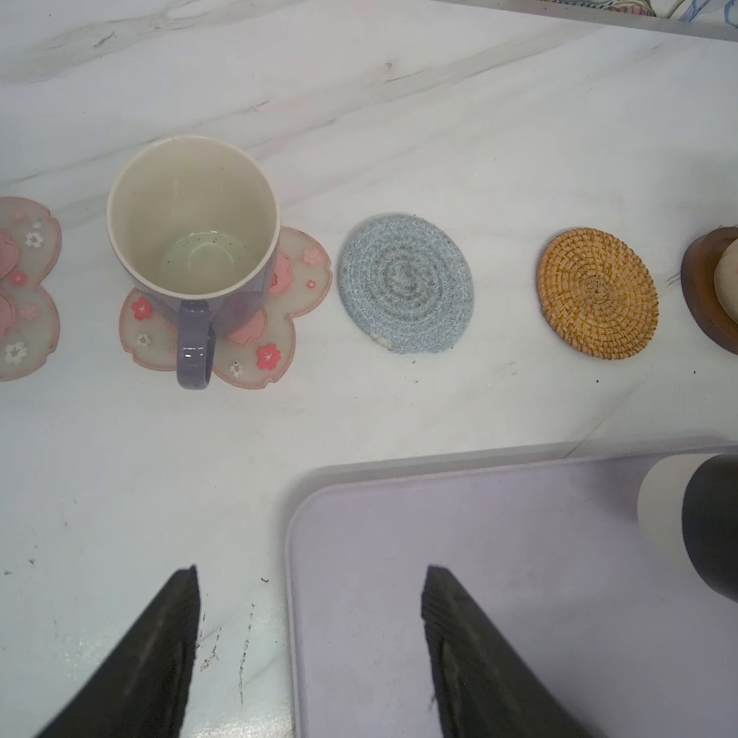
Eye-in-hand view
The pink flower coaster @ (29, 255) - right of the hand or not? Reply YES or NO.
NO.

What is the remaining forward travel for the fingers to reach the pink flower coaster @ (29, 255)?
Approximately 21.9 centimeters.

